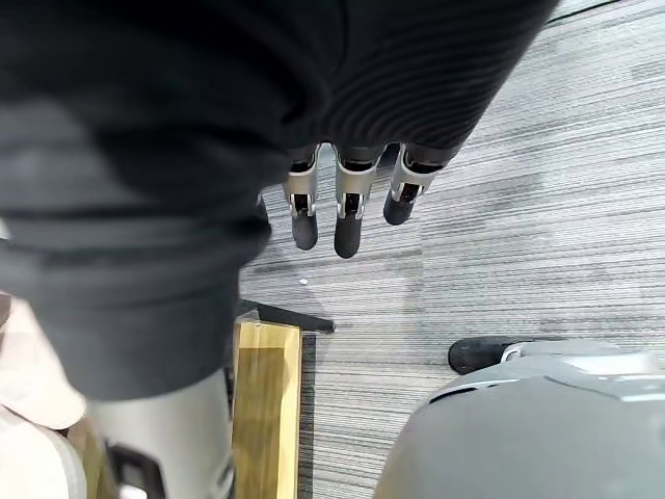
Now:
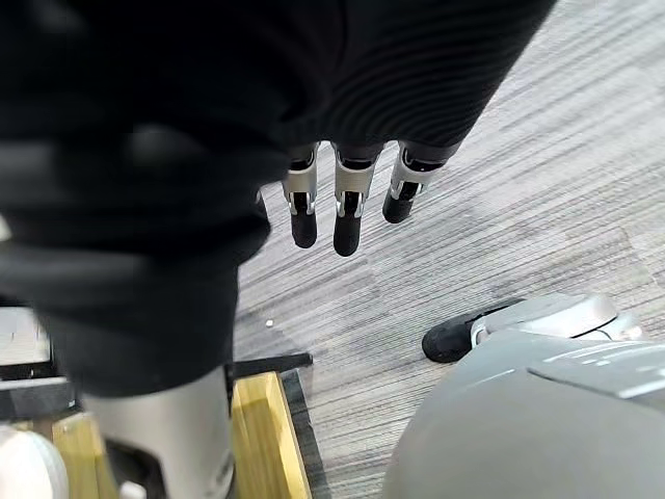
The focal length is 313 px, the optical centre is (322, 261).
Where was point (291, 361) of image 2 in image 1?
[314, 323]
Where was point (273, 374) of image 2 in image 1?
[297, 330]
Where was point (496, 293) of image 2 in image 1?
[544, 326]
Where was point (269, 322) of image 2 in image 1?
[304, 281]
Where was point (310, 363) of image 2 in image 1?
[331, 331]
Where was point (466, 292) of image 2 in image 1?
[512, 315]
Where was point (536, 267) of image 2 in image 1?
[596, 314]
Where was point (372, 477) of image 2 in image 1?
[356, 455]
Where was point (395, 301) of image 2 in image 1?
[435, 301]
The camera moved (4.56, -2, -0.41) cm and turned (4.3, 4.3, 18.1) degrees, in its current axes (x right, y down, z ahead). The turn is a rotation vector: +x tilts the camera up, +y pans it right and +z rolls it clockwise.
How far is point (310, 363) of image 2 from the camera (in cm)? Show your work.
In image 1: (331, 331)
Lens distortion: small
Without the rotation = (331, 331) rotated by (-4.3, -4.3, -18.1) degrees = (333, 353)
Parallax in x = 333 − 310 = 23 px
Pixels from centre = 333 − 322 = 11 px
Depth = (focal length × move right − pixels from centre × move ahead) ÷ parallax = (313 × 4.56 − 11 × (-0.41)) ÷ 23 = (1427.28 − (-4.51)) ÷ 23 = 1431.79 ÷ 23 = 62.3 cm
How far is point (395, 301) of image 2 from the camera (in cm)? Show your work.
In image 1: (435, 301)
Lens distortion: small
Without the rotation = (435, 301) rotated by (-4.3, -4.3, -18.1) degrees = (421, 290)
Parallax in x = 421 − 395 = 26 px
Pixels from centre = 421 − 322 = 99 px
Depth = (focal length × move right − pixels from centre × move ahead) ÷ parallax = (313 × 4.56 − 99 × (-0.41)) ÷ 26 = (1427.28 − (-40.59)) ÷ 26 = 1467.87 ÷ 26 = 56.5 cm
